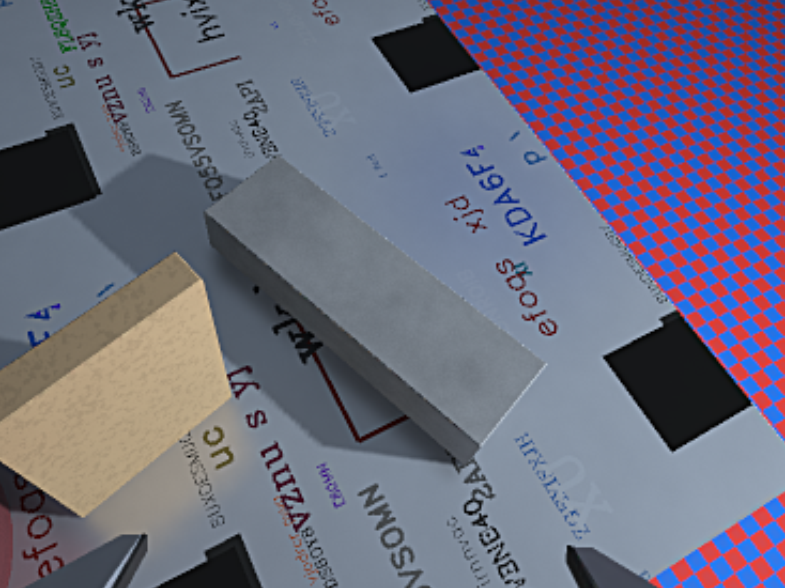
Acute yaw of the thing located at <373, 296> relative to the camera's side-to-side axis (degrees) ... 40
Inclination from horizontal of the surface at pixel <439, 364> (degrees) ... 0
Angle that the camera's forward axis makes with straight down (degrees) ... 29
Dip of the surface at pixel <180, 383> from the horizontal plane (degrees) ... 90
